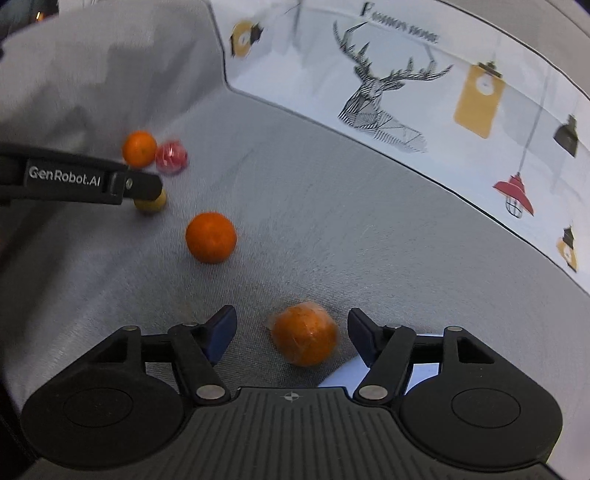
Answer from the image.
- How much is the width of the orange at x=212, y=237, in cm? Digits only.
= 3.7
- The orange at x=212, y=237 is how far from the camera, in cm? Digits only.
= 18.2
